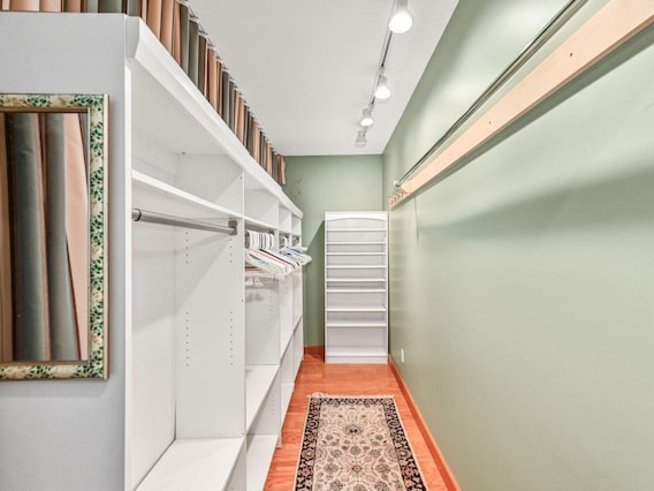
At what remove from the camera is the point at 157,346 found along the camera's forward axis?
1.34 m

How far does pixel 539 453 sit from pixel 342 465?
140 cm

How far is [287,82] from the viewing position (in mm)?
2482

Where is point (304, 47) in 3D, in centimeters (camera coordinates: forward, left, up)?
(205, 14, 123)

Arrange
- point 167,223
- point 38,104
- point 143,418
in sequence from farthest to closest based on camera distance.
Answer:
point 143,418
point 167,223
point 38,104

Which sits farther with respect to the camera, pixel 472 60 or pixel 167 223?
pixel 472 60

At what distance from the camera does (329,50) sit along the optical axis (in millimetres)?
2066

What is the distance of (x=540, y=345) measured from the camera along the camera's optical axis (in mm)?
1056

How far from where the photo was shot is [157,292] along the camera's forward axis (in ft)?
4.44

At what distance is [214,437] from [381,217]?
3.05 metres

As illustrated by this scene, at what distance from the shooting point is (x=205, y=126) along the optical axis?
3.79 ft

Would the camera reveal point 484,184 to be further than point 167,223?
Yes

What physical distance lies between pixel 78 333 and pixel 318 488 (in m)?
1.77

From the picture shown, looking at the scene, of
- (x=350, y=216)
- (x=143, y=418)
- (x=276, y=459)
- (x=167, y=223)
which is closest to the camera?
(x=167, y=223)

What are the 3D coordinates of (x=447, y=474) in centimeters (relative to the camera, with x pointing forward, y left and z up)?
(187, -69, -131)

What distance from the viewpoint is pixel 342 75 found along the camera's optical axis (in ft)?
7.78

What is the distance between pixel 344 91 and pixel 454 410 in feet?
7.75

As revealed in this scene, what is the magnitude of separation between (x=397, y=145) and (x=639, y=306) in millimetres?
2932

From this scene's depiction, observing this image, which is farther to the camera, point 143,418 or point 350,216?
point 350,216

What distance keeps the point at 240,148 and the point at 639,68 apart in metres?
1.37

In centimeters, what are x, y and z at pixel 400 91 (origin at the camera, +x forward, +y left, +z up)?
(267, -60, 126)

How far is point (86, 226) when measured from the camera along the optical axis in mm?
720

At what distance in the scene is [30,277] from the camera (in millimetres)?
713
